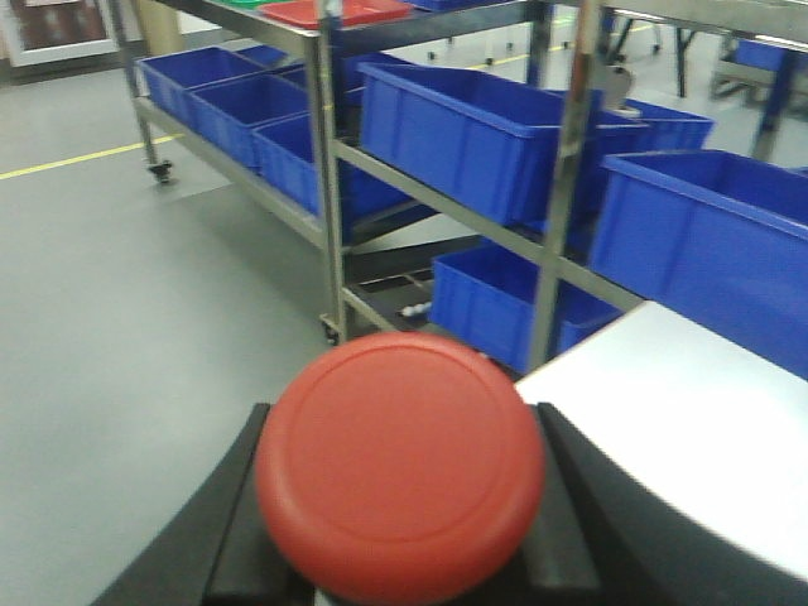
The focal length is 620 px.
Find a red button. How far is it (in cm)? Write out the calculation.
Position in the image: (399, 457)
Endpoints: (256, 469), (543, 469)
Span in the image = 543 - 256 = 287 px
Physical span ~ 3.7 cm
Depth = focal length * physical span / span in the image = 620 * 3.7 / 287 = 8.0 cm
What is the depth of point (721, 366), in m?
0.692
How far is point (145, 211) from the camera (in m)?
2.536
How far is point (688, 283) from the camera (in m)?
0.823
